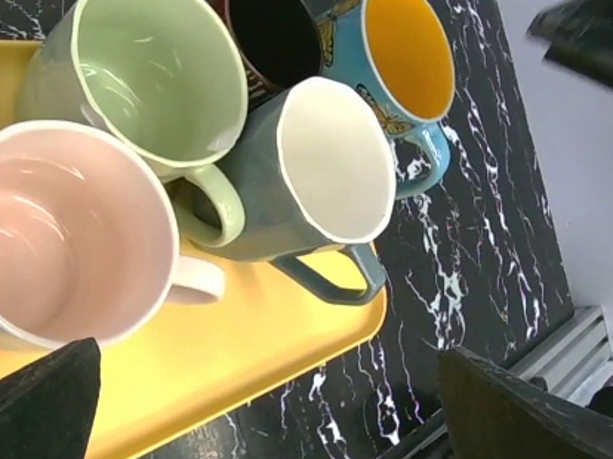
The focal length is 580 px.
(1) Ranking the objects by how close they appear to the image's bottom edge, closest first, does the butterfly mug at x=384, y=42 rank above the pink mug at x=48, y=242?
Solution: no
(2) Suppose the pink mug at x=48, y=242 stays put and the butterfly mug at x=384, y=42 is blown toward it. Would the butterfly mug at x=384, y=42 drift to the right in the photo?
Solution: no
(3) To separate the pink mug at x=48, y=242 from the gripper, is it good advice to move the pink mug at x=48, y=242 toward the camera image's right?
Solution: no
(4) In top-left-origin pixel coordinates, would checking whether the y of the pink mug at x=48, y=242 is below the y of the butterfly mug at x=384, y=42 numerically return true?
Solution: no
